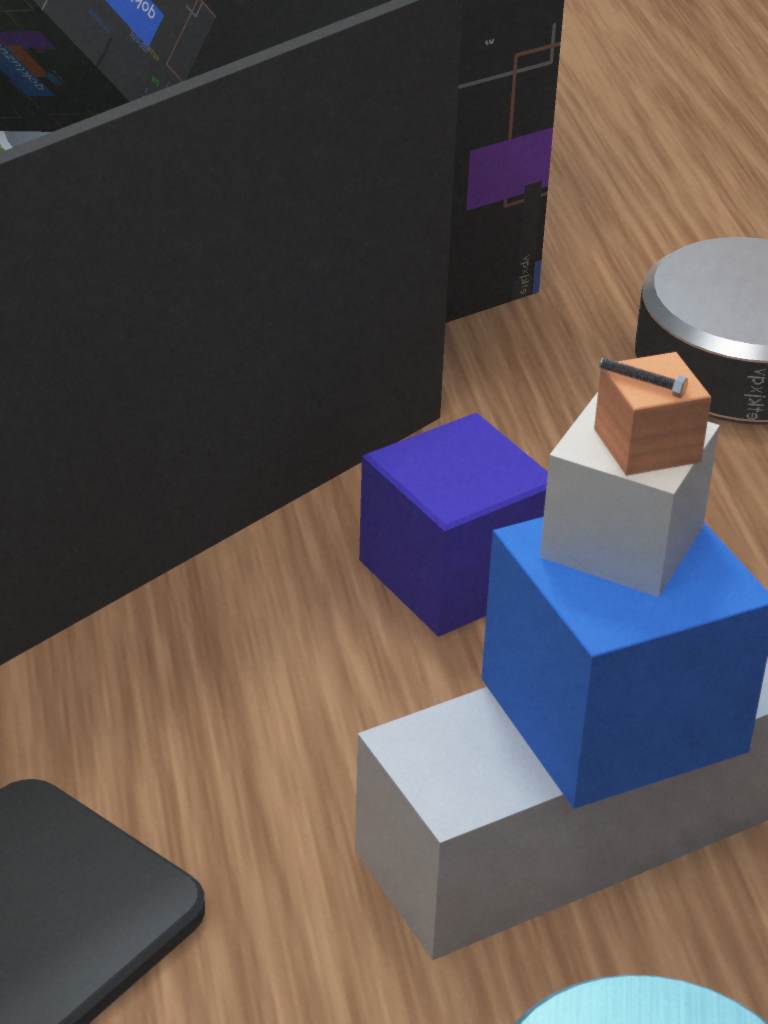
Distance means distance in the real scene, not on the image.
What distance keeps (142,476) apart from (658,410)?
0.690 feet

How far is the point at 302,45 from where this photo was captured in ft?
1.987

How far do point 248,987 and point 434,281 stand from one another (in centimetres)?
27.2

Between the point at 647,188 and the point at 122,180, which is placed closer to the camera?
the point at 122,180

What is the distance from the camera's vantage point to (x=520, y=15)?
2.411 feet

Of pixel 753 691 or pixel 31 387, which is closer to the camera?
pixel 753 691

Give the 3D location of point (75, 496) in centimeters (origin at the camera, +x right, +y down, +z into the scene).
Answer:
(-9.5, -0.5, 62.6)

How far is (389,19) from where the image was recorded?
0.628 m

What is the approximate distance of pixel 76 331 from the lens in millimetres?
593

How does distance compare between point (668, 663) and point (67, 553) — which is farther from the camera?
point (67, 553)

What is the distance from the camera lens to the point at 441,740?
0.550 meters

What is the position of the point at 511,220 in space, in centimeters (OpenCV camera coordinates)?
(5.0, -11.4, 78.9)

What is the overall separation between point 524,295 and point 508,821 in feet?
1.091

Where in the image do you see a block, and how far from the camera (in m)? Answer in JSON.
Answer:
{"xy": [444, 515], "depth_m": 0.629}

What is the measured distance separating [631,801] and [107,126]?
23.6 centimetres

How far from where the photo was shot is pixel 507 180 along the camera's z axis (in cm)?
77.6

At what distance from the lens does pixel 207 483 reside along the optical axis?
66.9 centimetres

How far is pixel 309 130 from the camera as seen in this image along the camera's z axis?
0.625 meters

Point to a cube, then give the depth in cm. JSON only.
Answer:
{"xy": [652, 417], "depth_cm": 49.1}
